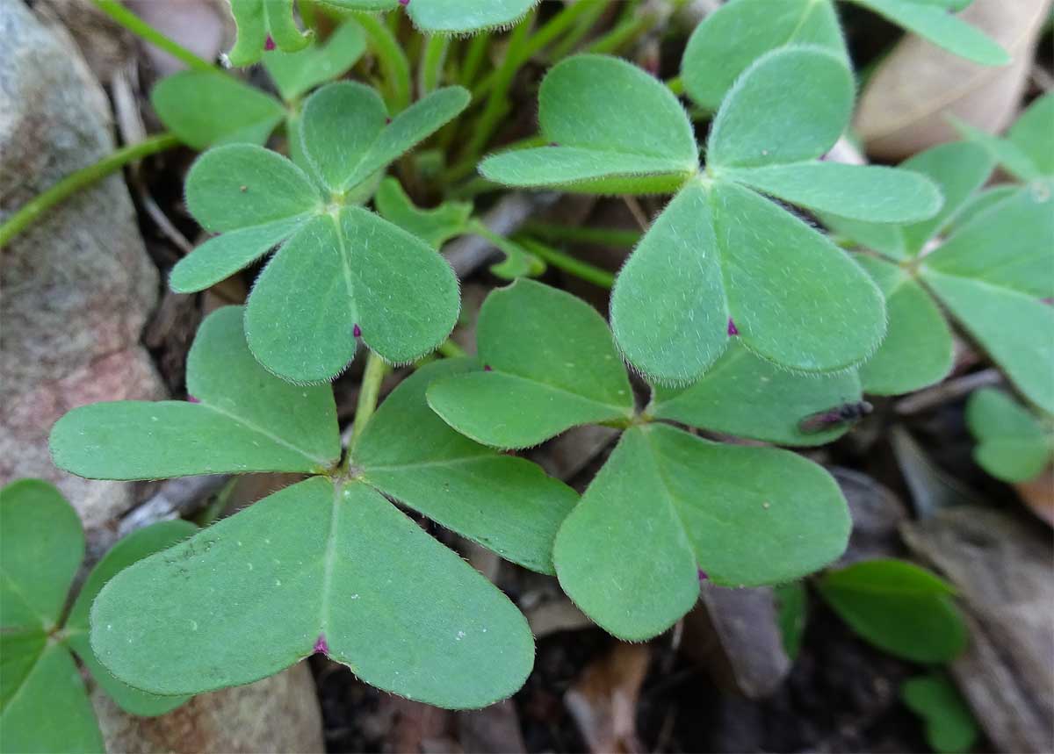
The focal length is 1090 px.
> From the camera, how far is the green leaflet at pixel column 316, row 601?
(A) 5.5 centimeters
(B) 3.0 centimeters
(A)
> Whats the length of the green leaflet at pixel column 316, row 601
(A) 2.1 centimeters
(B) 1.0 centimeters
(A)
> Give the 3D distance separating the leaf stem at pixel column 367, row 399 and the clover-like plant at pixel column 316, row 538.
1.1 centimeters
